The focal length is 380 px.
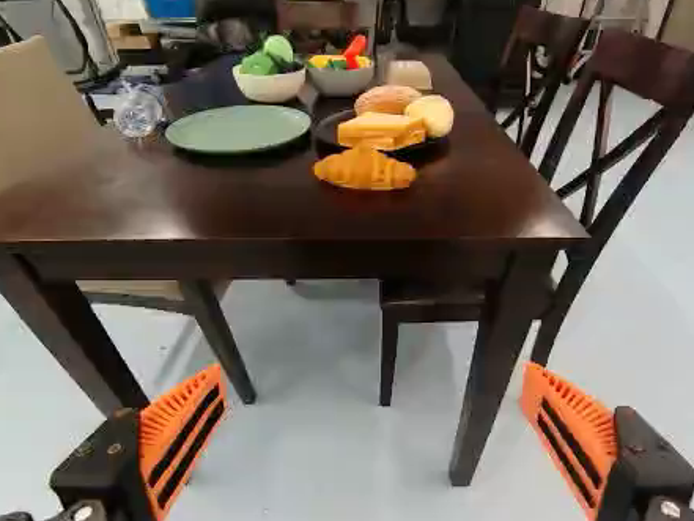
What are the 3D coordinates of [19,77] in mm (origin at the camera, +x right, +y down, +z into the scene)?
(-704, -392, 876)

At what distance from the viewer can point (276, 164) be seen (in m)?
0.60

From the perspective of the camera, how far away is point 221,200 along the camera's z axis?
51.7 centimetres

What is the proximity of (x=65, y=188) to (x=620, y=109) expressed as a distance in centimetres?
402.4

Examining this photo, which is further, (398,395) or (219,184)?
(398,395)

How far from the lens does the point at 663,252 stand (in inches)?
59.46

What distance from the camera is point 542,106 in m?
1.02

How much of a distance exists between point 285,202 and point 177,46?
2814 mm

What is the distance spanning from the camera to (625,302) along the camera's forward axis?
1.27 meters

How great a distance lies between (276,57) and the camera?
836 millimetres

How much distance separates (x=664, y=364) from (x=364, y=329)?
36.90 inches

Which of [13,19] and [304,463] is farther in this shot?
[13,19]

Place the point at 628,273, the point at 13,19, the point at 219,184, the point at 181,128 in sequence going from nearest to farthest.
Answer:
the point at 219,184, the point at 181,128, the point at 628,273, the point at 13,19

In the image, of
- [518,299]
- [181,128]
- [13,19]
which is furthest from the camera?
[13,19]

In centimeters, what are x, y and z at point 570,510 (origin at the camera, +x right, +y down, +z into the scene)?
(50.1, 56.1, 76.6)

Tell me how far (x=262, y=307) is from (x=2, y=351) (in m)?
0.83

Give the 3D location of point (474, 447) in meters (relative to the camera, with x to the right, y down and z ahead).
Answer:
(0.260, 0.383, 0.723)

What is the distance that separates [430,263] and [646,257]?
1559 millimetres

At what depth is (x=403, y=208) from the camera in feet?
1.56

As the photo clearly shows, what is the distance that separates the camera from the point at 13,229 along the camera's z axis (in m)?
0.46

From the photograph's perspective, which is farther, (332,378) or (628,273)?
(628,273)

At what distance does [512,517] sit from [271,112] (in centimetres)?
100.1

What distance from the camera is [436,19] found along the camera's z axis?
3.57 metres
